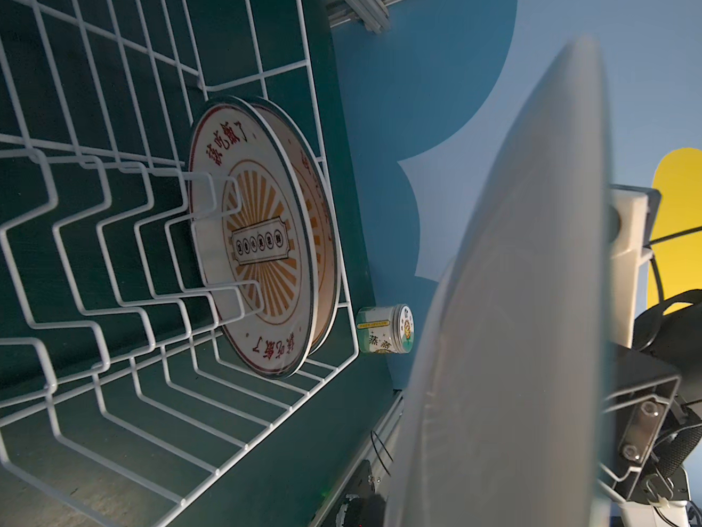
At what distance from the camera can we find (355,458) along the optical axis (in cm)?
58.8

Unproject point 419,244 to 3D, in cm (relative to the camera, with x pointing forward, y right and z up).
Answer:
(73.4, 14.7, 3.1)

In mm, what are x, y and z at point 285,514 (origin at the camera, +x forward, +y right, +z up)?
(431, -78, -290)

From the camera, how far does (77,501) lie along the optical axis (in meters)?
0.257

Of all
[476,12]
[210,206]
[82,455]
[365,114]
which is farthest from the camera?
[365,114]

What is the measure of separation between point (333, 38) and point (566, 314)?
78.6 cm

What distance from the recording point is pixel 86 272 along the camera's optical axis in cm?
28.8

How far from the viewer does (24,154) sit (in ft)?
0.873

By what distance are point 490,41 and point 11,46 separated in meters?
0.611

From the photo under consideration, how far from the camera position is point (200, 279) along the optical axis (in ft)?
1.196

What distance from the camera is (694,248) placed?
52.0 centimetres

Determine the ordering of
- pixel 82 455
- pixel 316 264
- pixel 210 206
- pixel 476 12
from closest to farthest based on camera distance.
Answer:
1. pixel 316 264
2. pixel 82 455
3. pixel 210 206
4. pixel 476 12

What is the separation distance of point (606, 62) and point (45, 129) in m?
0.698

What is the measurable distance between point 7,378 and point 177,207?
161 mm

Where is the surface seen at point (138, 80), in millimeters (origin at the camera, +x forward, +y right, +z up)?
(341, -168, 137)

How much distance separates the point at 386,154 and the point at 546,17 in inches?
13.21

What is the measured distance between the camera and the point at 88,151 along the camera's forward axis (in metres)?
0.297

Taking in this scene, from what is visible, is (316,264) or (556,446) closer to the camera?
(556,446)

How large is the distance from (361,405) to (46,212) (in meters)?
0.498

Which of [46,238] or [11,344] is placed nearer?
[11,344]

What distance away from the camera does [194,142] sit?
322mm

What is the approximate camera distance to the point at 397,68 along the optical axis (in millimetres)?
695

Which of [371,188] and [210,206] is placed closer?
[210,206]
